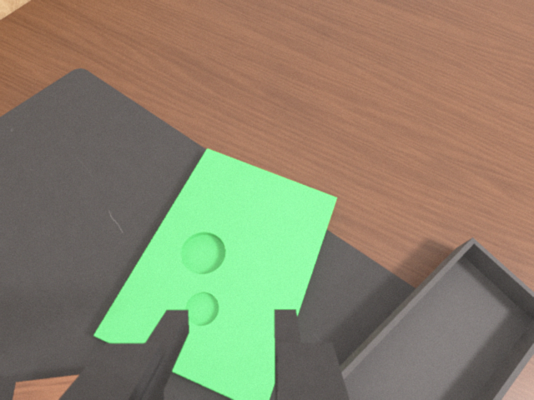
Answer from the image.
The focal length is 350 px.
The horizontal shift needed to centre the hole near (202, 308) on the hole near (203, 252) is 2 inches.
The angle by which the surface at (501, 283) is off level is 89°.
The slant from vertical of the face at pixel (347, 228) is 90°.
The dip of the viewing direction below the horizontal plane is 61°.
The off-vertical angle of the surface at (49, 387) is 90°.
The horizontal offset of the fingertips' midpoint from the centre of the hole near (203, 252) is 3 inches.
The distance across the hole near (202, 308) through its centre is 1 inch.
